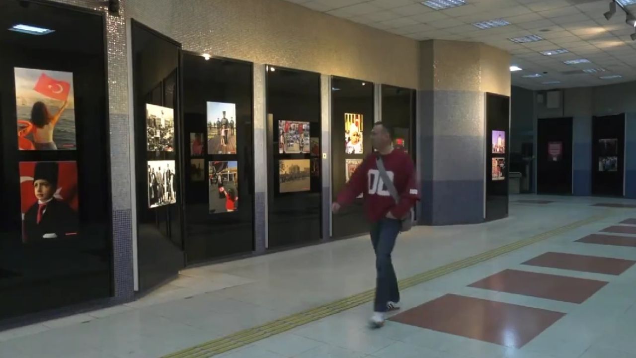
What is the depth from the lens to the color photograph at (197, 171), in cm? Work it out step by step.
Opposite edges: (197, 158), (197, 181)
Real size parallel to the image plane: about 31.5 cm
Size in the image = 181 - 158 = 23 px
Focal length: about 510 px
Depth = focal length * real size / size in the image = 510 * 31.5 / 23 = 698.5 cm
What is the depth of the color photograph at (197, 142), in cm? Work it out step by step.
Opposite edges: (196, 132), (197, 155)
Real size parallel to the image plane: about 31.0 cm
Size in the image = sqrt((197 - 196)^2 + (155 - 132)^2) = 23 px
Depth = focal length * real size / size in the image = 510 * 31.0 / 23 = 687.4 cm
